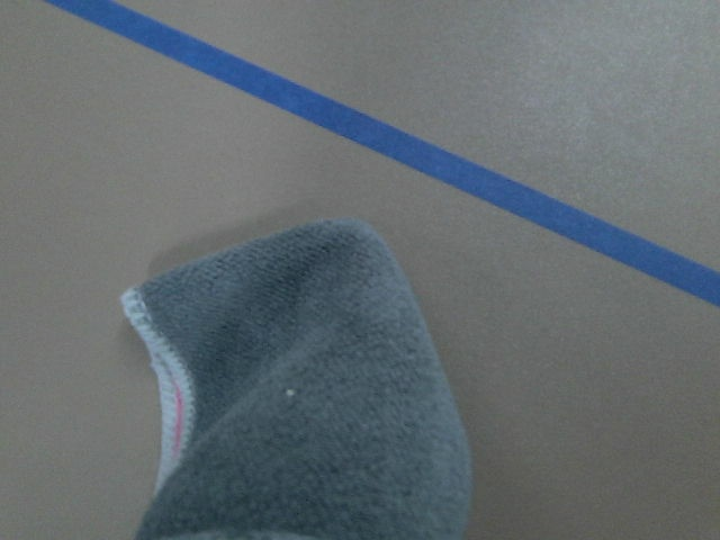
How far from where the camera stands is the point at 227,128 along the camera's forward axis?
180mm

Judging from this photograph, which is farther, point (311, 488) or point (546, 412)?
point (546, 412)

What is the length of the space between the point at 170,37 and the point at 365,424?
0.493 ft

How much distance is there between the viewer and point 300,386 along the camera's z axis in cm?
12.6

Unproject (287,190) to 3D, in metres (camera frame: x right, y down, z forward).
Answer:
(-0.025, -0.026, 0.177)

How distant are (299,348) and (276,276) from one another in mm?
27

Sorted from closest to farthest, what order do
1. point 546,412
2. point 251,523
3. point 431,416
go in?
point 251,523 → point 431,416 → point 546,412

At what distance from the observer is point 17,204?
0.18 metres

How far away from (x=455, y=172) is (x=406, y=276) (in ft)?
0.13

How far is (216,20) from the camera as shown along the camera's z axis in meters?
0.18

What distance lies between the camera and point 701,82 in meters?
0.17

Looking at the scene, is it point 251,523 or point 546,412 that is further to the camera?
point 546,412

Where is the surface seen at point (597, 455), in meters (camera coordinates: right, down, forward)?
(0.076, 0.060, 0.166)

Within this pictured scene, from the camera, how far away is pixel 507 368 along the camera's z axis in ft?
0.56

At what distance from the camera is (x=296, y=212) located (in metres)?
0.18

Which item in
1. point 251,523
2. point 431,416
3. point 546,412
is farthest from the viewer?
point 546,412

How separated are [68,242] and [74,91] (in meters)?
0.05

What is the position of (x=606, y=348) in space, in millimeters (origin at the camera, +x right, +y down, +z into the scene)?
(79, 26, 168)

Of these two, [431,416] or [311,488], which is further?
[431,416]

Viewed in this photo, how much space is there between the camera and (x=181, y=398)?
0.17 m

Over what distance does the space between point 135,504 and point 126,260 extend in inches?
3.22

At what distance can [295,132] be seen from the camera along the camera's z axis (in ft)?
0.58
